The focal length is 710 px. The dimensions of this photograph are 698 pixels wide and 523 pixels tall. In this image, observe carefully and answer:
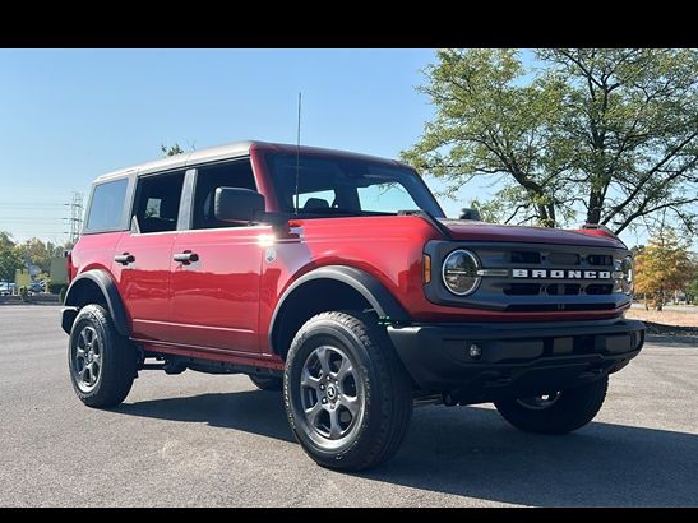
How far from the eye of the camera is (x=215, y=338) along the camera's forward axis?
5298 millimetres

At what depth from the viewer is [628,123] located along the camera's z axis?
813 inches

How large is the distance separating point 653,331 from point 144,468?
1968cm

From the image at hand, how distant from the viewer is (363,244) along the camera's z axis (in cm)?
426

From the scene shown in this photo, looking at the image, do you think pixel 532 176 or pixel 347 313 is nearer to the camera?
pixel 347 313

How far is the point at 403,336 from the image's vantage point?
3.91m

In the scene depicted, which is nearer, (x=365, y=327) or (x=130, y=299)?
(x=365, y=327)

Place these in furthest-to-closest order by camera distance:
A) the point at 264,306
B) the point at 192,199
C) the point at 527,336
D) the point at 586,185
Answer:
the point at 586,185 → the point at 192,199 → the point at 264,306 → the point at 527,336

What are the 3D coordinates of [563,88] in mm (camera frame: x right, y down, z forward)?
(6227, -5023, 20977)

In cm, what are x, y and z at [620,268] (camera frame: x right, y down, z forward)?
(187, 5, 494)

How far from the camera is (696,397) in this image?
7.79 metres

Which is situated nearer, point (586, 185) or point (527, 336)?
point (527, 336)

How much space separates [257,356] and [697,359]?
10.8 m

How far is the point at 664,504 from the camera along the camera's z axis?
3659 mm

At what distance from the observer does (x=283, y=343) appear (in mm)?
4833

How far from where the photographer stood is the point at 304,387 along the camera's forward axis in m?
4.44

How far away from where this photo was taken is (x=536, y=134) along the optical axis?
21.0 meters

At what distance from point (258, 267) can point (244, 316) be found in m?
0.38

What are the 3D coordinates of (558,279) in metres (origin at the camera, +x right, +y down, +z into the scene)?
(1.27, 0.11, 4.35)

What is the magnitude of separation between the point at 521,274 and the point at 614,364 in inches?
40.4

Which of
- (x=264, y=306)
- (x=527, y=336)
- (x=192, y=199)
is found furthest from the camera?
(x=192, y=199)

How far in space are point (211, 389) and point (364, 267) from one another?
416 centimetres

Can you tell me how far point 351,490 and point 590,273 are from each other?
2068 mm
